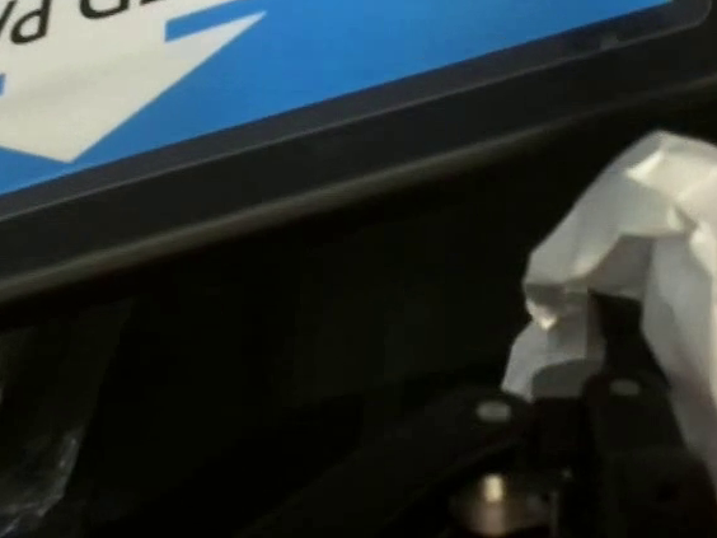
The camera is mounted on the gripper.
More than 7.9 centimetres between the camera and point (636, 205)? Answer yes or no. Yes
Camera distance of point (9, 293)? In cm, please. 22.4 centimetres
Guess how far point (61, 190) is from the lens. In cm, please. 22.6 centimetres
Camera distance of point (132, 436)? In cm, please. 47.5 centimetres
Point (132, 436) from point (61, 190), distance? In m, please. 0.272 metres
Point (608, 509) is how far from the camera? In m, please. 0.093 metres
